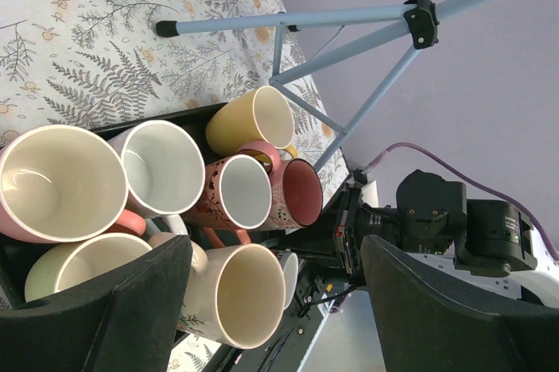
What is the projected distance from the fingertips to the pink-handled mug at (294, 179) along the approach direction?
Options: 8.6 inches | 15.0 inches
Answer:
8.6 inches
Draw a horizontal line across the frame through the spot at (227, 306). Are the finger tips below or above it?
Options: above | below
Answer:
above
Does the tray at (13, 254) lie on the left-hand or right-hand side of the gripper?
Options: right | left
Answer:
left
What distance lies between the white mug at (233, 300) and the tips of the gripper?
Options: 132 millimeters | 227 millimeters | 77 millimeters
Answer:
227 millimeters
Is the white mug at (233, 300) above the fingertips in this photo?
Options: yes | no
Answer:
no
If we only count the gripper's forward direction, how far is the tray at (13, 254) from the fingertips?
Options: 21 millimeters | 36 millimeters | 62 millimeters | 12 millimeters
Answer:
62 millimeters
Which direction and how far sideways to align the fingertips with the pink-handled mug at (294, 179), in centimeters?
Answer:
right: 1.7 centimeters
